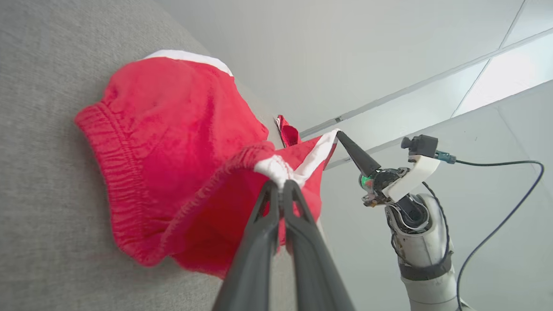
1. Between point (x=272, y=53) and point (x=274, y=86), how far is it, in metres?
0.156
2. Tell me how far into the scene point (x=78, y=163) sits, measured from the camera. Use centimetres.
14.5
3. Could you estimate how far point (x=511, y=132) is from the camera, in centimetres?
91.6
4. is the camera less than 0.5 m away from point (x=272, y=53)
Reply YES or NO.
NO
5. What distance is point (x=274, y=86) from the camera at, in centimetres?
92.7
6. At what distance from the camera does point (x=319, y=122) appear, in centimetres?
122.1
